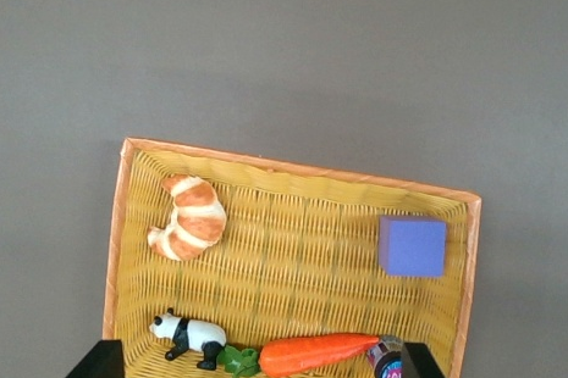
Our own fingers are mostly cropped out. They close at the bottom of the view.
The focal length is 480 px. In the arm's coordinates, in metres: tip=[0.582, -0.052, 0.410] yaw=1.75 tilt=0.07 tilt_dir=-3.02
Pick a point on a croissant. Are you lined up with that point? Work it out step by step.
Croissant: at (197, 223)
Where the gripper would land: (283, 236)
Error right in the picture ≈ -0.094 m
Error up in the picture ≈ 0.022 m
Picture right, in the arm's axes = (cos(yaw), sin(yaw)) = (cos(1.75), sin(1.75)) = (-0.178, 0.984)
Picture up, in the arm's axes = (-sin(yaw), cos(yaw)) = (-0.984, -0.178)
Move = error right * picture right + error up * picture up = -0.094 * (-0.178, 0.984) + 0.022 * (-0.984, -0.178) = (-0.005, -0.096) m
Goal = tip + move = (0.582, -0.052) + (-0.005, -0.096) = (0.577, -0.148) m
Length of the move = sqrt((-0.005)^2 + (-0.096)^2) = 0.096 m
Lined up (within 0.02 m)? 0.096 >= 0.02, so no
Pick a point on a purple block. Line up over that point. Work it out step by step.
Purple block: at (412, 242)
Where the gripper would land: (283, 236)
Error right in the picture ≈ 0.139 m
Error up in the picture ≈ -0.003 m
Picture right, in the arm's axes = (cos(yaw), sin(yaw)) = (cos(1.75), sin(1.75)) = (-0.178, 0.984)
Picture up, in the arm's axes = (-sin(yaw), cos(yaw)) = (-0.984, -0.178)
Move = error right * picture right + error up * picture up = 0.139 * (-0.178, 0.984) + (-0.003) * (-0.984, -0.178) = (-0.022, 0.137) m
Goal = tip + move = (0.582, -0.052) + (-0.022, 0.137) = (0.560, 0.085) m
Length of the move = sqrt((-0.022)^2 + 0.137^2) = 0.139 m
Lined up before the move (within 0.02 m)? 0.139 >= 0.02, so no
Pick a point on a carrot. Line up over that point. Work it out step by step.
Carrot: at (284, 357)
Where the gripper would land: (283, 236)
Error right in the picture ≈ -0.003 m
Error up in the picture ≈ -0.138 m
Picture right, in the arm's axes = (cos(yaw), sin(yaw)) = (cos(1.75), sin(1.75)) = (-0.178, 0.984)
Picture up, in the arm's axes = (-sin(yaw), cos(yaw)) = (-0.984, -0.178)
Move = error right * picture right + error up * picture up = -0.003 * (-0.178, 0.984) + (-0.138) * (-0.984, -0.178) = (0.136, 0.022) m
Goal = tip + move = (0.582, -0.052) + (0.136, 0.022) = (0.718, -0.030) m
Length of the move = sqrt(0.136^2 + 0.022^2) = 0.138 m
Lined up before the move (within 0.02 m)? 0.138 >= 0.02, so no
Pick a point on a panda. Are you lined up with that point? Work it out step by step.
Panda: at (197, 335)
Where the gripper would land: (283, 236)
Error right in the picture ≈ -0.102 m
Error up in the picture ≈ -0.111 m
Picture right, in the arm's axes = (cos(yaw), sin(yaw)) = (cos(1.75), sin(1.75)) = (-0.178, 0.984)
Picture up, in the arm's axes = (-sin(yaw), cos(yaw)) = (-0.984, -0.178)
Move = error right * picture right + error up * picture up = -0.102 * (-0.178, 0.984) + (-0.111) * (-0.984, -0.178) = (0.127, -0.081) m
Goal = tip + move = (0.582, -0.052) + (0.127, -0.081) = (0.709, -0.133) m
Length of the move = sqrt(0.127^2 + (-0.081)^2) = 0.151 m
Lined up (within 0.02 m)? 0.151 >= 0.02, so no
